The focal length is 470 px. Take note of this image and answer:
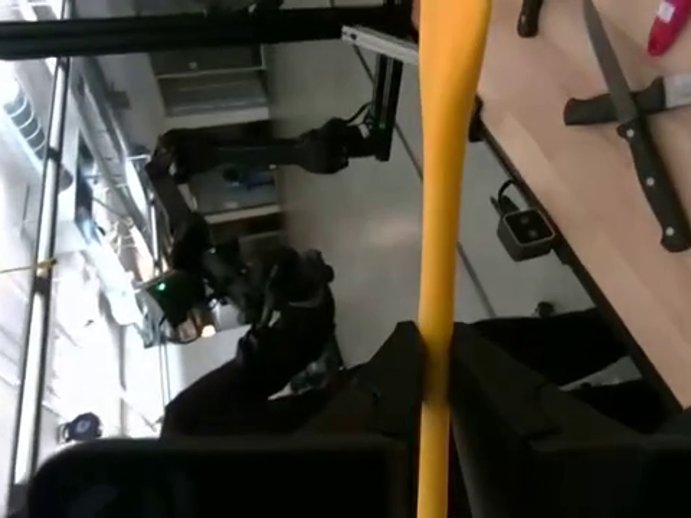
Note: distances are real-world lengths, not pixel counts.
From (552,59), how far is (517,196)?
14.6 cm

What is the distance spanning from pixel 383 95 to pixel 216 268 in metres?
0.435

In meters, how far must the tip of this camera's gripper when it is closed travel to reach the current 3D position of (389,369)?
0.032

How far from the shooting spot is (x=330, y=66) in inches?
158.20

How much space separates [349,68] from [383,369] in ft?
12.649

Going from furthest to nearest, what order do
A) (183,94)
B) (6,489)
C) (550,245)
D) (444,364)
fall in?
(183,94), (6,489), (550,245), (444,364)

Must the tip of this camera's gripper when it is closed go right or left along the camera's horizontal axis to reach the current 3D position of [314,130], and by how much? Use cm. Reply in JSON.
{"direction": "left", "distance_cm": 7.5}

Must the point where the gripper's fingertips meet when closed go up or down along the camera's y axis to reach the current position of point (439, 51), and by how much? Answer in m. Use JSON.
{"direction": "up", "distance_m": 0.056}

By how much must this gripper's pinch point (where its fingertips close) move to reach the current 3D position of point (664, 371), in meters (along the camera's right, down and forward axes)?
(0.247, 0.075, 0.257)

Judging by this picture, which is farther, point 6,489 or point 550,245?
point 6,489

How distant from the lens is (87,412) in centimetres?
394.3

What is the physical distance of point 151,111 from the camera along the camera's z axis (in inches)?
219.59

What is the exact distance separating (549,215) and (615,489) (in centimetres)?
48.0

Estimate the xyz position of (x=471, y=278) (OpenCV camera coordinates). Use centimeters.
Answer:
(67.6, 10.4, 243.9)

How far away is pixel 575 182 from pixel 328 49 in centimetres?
395.9

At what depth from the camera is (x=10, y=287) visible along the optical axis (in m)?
3.574

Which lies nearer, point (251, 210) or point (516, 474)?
point (516, 474)

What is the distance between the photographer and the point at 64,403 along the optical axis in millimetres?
3789

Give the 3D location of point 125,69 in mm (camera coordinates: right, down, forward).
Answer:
(-2412, -2094, 5348)

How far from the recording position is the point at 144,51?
0.649 meters

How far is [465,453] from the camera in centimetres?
8.5

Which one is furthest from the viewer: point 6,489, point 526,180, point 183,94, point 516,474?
point 183,94

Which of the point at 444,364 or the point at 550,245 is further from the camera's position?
the point at 550,245

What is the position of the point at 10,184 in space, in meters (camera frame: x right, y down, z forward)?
(-2.593, -0.577, 3.829)

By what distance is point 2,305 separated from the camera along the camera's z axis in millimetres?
3461

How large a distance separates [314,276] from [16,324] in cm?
368.7

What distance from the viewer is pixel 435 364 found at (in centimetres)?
9.4
